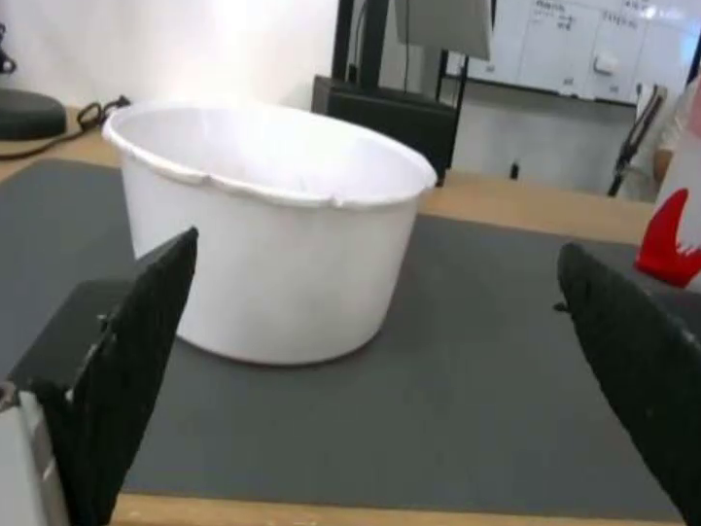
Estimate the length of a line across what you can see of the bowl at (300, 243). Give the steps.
Physical size ≈ 18.2 cm
Edge pixels: (126, 197), (399, 269)
Size in pixels = √((399 - 126)² + (269 - 197)²) = 282 px
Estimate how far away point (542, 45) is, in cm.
278.7
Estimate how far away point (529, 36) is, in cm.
276.7
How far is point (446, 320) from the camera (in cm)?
39.4
